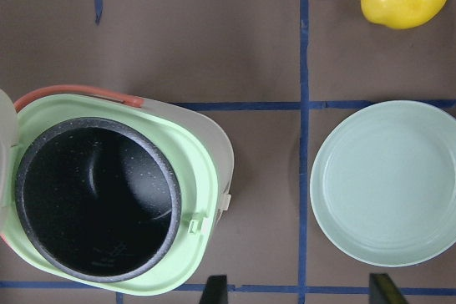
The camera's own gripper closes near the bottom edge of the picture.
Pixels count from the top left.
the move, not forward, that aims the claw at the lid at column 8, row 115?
218 millimeters left; 75 millimeters up
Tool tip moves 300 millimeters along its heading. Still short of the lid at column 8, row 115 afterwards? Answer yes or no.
no
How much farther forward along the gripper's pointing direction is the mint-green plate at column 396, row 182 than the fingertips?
312 millimeters
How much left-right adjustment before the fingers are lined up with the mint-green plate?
142 millimeters right
